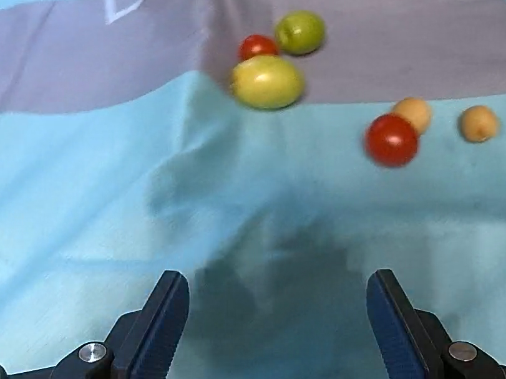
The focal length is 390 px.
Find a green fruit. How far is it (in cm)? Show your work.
Location: (264, 81)
Edge pixels: (231, 82), (304, 82)
Span in pixels = 304 − 231 = 73 px
Real span ≈ 4.6 cm
Distance from the camera = focal length × real span ÷ span in pixels = 390 × 4.6 ÷ 73 = 24.6 cm
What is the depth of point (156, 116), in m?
0.211
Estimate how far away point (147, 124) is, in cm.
21.1
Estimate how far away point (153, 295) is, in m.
0.097
